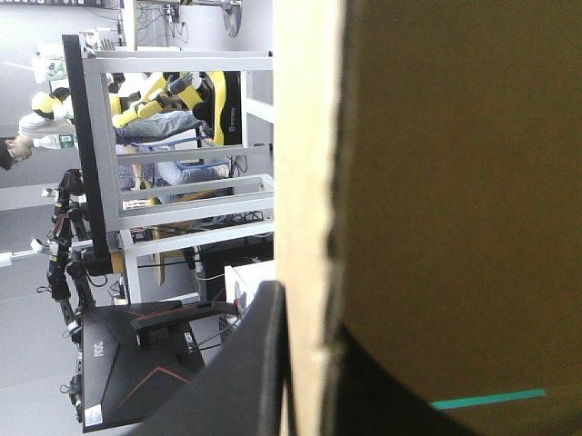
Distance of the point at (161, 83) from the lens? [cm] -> 323.6 cm
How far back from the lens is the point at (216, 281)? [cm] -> 214.8 cm
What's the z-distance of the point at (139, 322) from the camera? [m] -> 1.527 m
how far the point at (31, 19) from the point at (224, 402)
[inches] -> 194.4 in
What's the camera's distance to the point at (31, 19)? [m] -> 4.117 m
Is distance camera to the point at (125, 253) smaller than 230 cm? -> Yes
